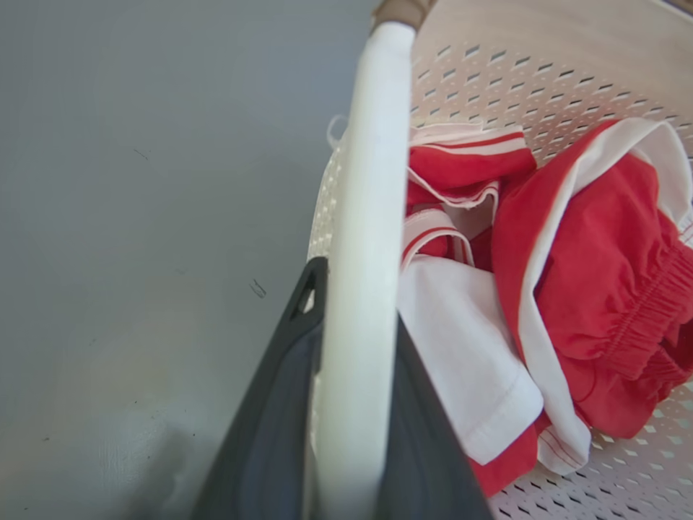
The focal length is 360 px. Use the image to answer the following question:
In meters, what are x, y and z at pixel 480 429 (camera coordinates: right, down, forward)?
(0.053, 0.068, 0.144)

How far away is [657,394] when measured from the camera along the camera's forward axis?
0.723ft

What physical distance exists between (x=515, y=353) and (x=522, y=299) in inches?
0.94

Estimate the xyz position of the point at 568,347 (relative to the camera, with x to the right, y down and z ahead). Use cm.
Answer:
(9.9, 3.9, 16.2)

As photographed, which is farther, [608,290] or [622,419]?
[622,419]

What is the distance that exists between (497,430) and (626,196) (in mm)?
113

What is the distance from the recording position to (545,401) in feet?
0.525

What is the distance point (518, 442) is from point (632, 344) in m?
0.066

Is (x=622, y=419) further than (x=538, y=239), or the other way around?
(x=622, y=419)

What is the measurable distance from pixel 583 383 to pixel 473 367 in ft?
0.270

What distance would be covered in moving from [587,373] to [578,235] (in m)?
0.079

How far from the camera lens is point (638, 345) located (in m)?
0.155

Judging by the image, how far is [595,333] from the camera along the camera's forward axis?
0.156 meters

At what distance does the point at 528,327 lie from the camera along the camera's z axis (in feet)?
0.477

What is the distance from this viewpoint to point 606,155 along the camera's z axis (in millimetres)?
157

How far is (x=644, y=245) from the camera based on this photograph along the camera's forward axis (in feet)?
0.491

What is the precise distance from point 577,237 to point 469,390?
0.079m

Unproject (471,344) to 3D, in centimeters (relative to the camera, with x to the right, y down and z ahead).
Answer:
(5.0, 3.4, 14.5)

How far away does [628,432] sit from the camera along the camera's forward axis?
22.0 cm

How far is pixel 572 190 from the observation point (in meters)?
0.153
